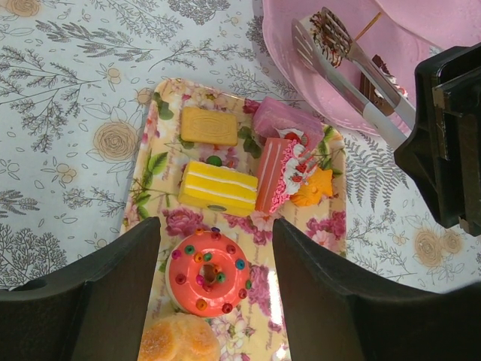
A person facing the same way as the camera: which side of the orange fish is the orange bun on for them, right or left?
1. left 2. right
1. left
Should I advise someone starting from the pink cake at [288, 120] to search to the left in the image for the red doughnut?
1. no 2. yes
2. yes
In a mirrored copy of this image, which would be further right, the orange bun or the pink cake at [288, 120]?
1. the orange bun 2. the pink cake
1. the orange bun
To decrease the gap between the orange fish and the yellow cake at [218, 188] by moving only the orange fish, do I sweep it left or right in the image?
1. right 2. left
2. left
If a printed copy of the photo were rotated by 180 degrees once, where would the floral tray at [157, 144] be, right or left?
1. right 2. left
1. right
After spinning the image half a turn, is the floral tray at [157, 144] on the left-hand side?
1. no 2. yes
1. no
